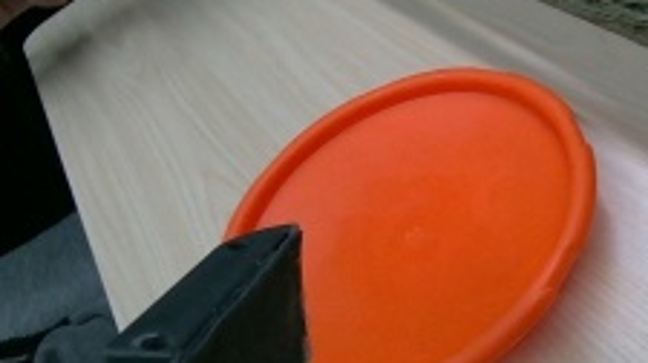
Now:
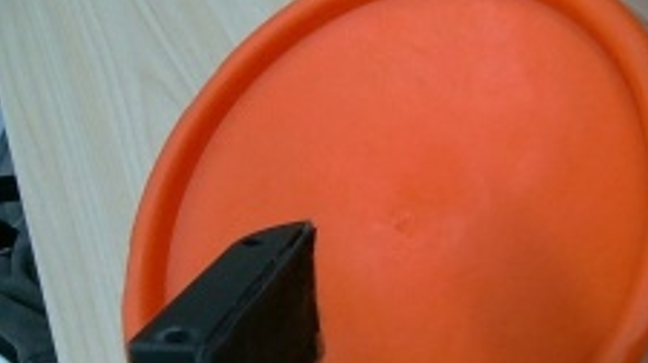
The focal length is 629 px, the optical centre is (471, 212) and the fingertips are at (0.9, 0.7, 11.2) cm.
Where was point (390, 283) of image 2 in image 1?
[396, 279]
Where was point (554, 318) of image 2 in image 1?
[509, 270]
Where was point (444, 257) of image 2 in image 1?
[435, 256]
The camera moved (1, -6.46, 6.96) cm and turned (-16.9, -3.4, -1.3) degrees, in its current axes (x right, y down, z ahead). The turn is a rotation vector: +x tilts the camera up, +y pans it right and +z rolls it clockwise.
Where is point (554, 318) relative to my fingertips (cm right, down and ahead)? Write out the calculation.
Match in image 1: (509, 270)
Lens distortion: small
With the camera's turn undone = (509, 270) rotated by (16.9, 3.4, 1.3) degrees = (549, 84)
Disparity in y = 84 - 318 = -234 px
Pixels from centre = 84 - 212 = -128 px
Depth = (focal length * move down - pixels from centre * move ahead) / disparity = (629 * (-6.46) - (-128) * 6.96) / (-234) = (-4063.34 - (-890.88)) / (-234) = -3172.46 / (-234) = 13.6 cm
Right of the camera = (x - centre x) * depth / focal length = (554 - 471) * 13.6 / 629 = 1.8 cm
Down from the camera = (y - centre y) * depth / focal length = (318 - 212) * 13.6 / 629 = 2.3 cm
From the fingertips = (right, down, depth) - fingertips = (1.8, 2.3, 13.6) - (0.9, 0.7, 11.2) = (0.9, 1.6, 2.4) cm
If I closed now, would that point be between the fingertips? no
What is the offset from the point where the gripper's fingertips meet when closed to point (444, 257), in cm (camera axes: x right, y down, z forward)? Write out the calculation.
Match in image 1: (435, 256)
Lens distortion: small
With the camera's turn undone = (435, 256) rotated by (16.9, 3.4, 1.3) degrees = (473, 68)
Disparity in y = 68 - 257 = -189 px
Pixels from centre = 68 - 212 = -144 px
Depth = (focal length * move down - pixels from centre * move ahead) / disparity = (629 * (-6.46) - (-144) * 6.96) / (-189) = (-4063.34 - (-1002.24)) / (-189) = -3061.1 / (-189) = 16.2 cm
Right of the camera = (x - centre x) * depth / focal length = (444 - 471) * 16.2 / 629 = -0.7 cm
Down from the camera = (y - centre y) * depth / focal length = (257 - 212) * 16.2 / 629 = 1.2 cm
From the fingertips = (right, down, depth) - fingertips = (-0.7, 1.2, 16.2) - (0.9, 0.7, 11.2) = (-1.6, 0.5, 5.0) cm
If I closed now, would that point be between the fingertips? no
